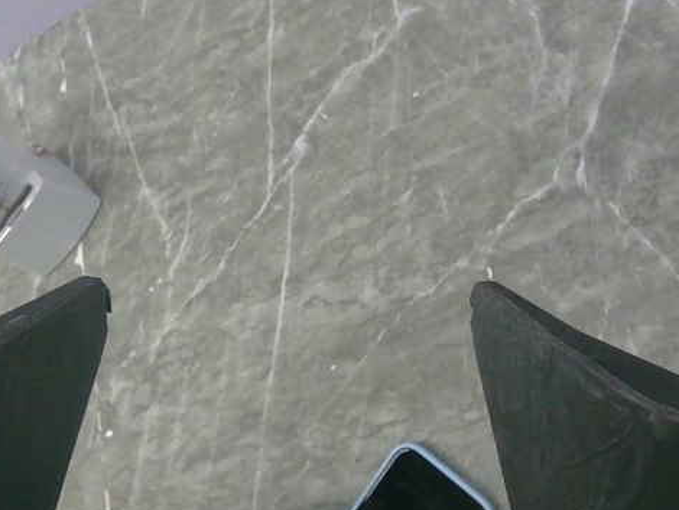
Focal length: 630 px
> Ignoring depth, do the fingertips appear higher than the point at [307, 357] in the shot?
yes
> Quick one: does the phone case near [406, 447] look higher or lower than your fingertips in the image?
lower
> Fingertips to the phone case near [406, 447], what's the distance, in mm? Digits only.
306
